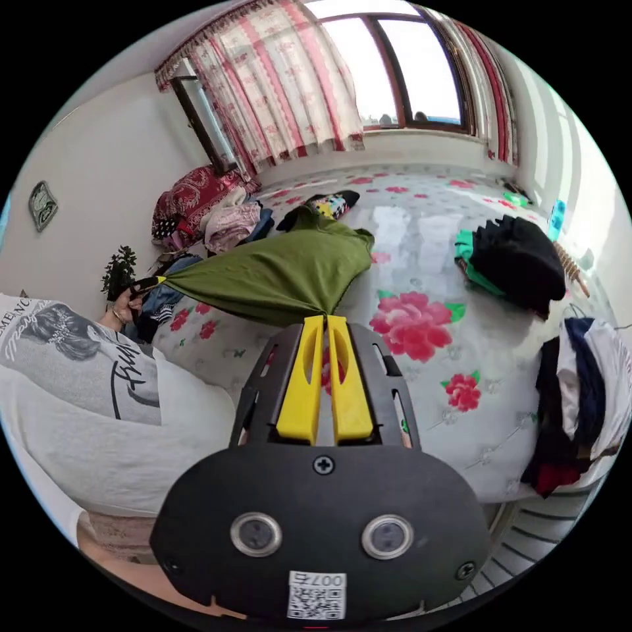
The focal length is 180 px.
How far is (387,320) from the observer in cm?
52.0

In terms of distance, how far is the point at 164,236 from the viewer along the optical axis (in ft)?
4.863

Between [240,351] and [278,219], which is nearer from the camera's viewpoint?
[240,351]

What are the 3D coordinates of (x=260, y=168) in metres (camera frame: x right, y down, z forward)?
(-0.728, -1.984, 1.818)

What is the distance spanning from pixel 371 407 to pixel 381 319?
0.494 meters

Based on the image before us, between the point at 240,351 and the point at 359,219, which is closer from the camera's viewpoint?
the point at 240,351

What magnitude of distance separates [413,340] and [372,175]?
1.805m

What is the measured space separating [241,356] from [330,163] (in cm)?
222.8

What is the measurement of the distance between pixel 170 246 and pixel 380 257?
2.187 m

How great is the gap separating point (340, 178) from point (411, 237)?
4.525ft

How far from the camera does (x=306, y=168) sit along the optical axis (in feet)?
5.722

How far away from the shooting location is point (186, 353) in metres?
0.668

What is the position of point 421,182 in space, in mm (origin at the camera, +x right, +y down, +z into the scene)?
(886, -1200, 1143)

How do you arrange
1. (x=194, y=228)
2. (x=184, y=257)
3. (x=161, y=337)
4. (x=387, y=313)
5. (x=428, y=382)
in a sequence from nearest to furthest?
1. (x=428, y=382)
2. (x=387, y=313)
3. (x=161, y=337)
4. (x=184, y=257)
5. (x=194, y=228)

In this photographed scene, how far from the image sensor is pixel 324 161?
5.321 feet

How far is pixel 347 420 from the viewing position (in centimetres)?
6.3

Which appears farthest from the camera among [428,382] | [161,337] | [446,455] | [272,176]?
[272,176]

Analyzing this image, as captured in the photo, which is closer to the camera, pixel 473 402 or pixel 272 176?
pixel 473 402

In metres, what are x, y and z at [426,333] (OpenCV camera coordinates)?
(0.304, 0.026, 0.460)

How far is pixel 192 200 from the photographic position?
1.476 meters

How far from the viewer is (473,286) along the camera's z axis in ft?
1.608

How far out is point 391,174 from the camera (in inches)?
53.66

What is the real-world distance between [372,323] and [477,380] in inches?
13.10
